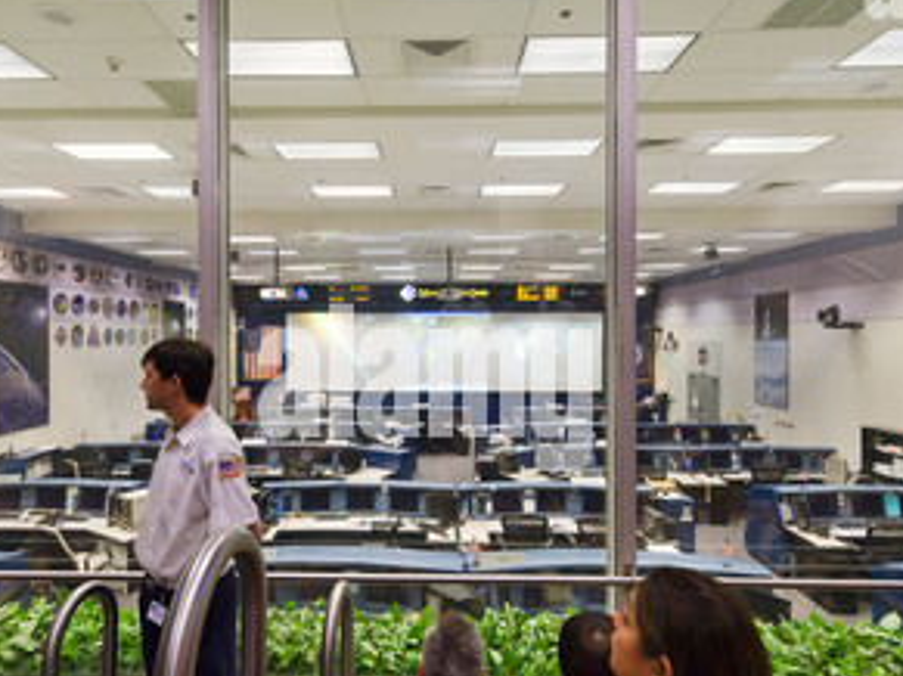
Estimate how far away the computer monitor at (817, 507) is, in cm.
668.0
